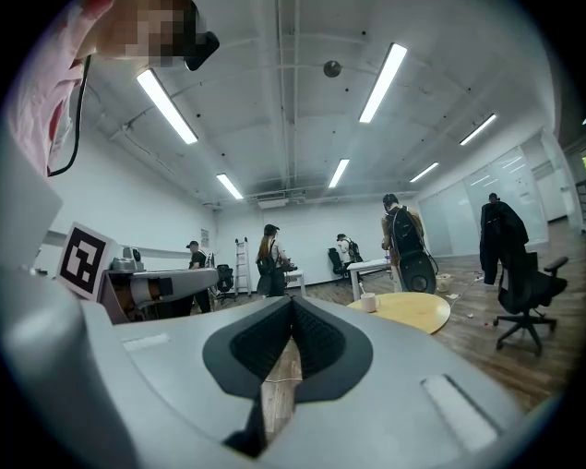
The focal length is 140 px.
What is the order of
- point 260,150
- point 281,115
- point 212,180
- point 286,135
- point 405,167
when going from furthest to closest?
point 405,167, point 212,180, point 260,150, point 286,135, point 281,115

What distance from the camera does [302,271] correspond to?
267.4 cm

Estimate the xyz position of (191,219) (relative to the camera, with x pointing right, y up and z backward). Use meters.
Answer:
(-2.803, 0.408, -3.351)

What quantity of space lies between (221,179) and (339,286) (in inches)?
152.08

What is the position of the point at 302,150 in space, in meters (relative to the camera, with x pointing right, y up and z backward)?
(0.226, 2.063, -3.124)

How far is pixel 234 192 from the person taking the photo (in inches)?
123.29

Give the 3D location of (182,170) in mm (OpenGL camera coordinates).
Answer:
(-2562, 1467, -2548)

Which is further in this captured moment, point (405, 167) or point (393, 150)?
point (405, 167)

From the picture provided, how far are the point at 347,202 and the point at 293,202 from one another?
1.891 m

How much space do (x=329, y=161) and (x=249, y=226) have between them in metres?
3.247

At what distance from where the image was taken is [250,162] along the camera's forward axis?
304.3cm

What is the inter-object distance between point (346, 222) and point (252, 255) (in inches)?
129.82

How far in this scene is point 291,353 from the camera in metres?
1.260

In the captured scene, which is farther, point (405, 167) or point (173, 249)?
point (405, 167)

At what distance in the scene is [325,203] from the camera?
467.2 cm

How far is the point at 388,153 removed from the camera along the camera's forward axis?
329.7cm

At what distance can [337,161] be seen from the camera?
3639 mm

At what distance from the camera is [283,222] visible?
456.9 cm

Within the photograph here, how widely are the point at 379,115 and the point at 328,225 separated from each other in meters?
3.341

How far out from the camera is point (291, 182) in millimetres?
4282

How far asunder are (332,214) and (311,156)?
80.37 inches

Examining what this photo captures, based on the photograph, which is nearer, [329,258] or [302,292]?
[302,292]

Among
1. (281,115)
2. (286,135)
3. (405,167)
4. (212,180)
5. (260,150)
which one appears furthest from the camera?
(405,167)
